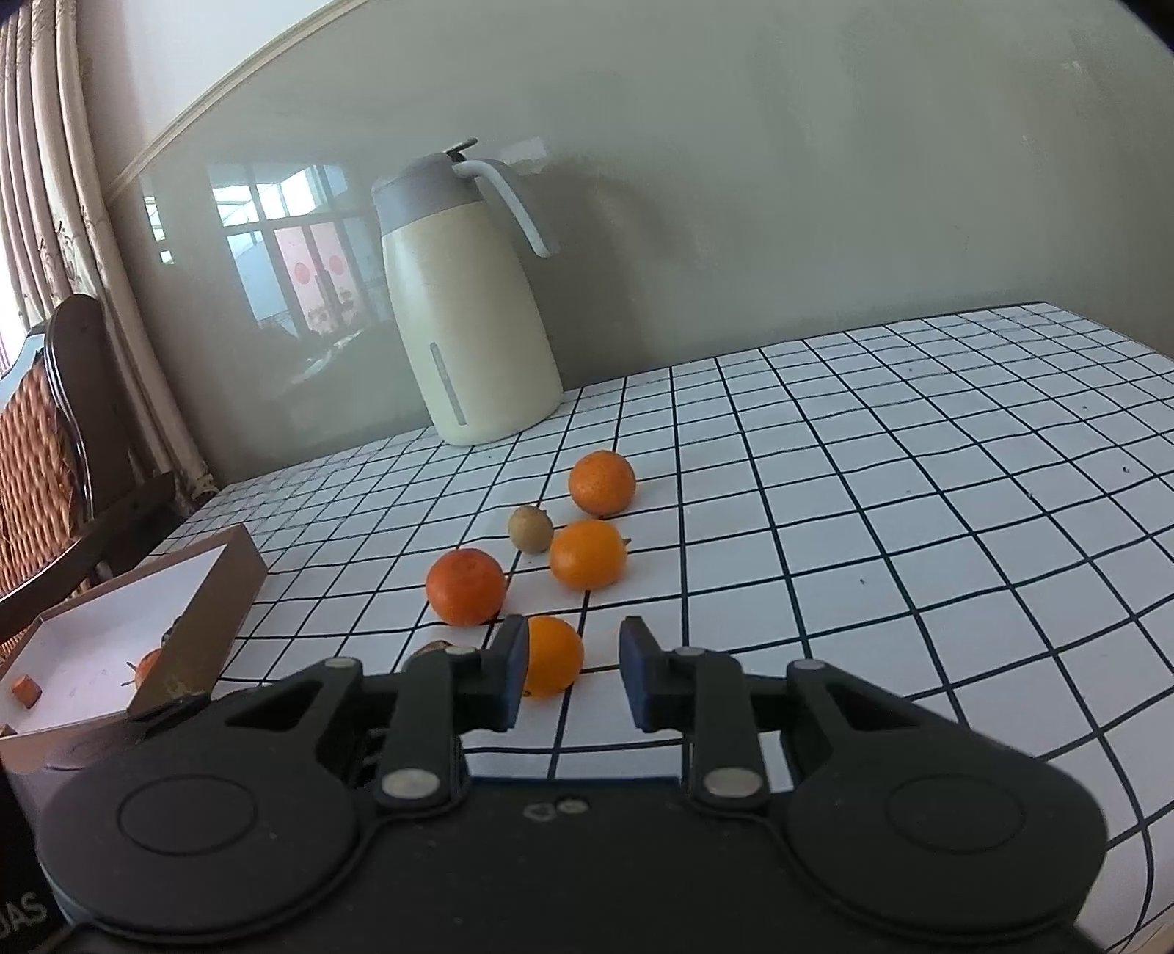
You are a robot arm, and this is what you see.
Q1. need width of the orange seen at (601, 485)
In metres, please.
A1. 0.038m

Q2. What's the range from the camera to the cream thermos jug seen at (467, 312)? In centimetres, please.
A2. 45.1cm

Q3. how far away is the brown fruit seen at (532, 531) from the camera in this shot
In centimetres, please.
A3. 30.0cm

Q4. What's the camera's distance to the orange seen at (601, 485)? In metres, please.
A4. 0.311m

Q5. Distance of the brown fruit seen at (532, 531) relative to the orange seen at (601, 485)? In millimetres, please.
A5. 47mm

